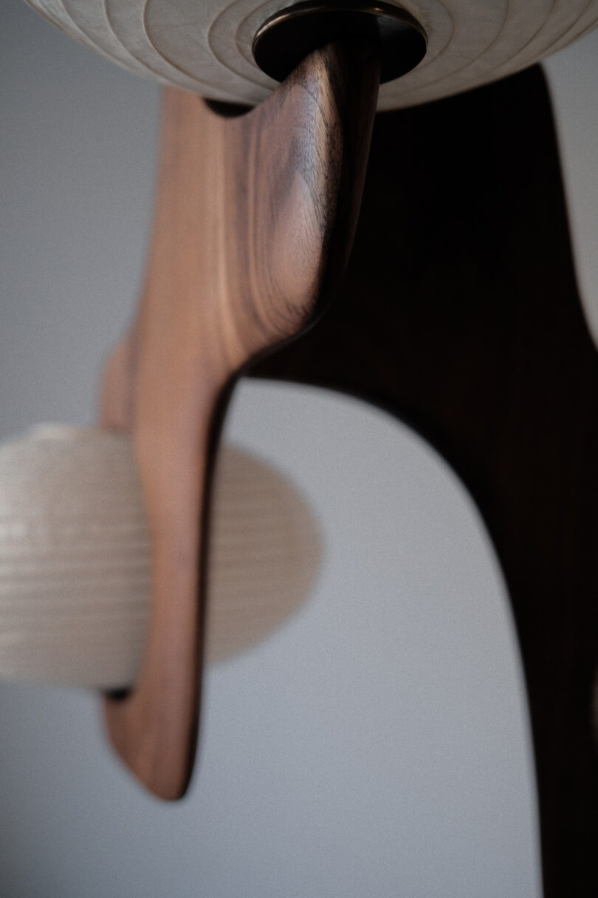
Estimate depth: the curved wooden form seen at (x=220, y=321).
65.2 centimetres.
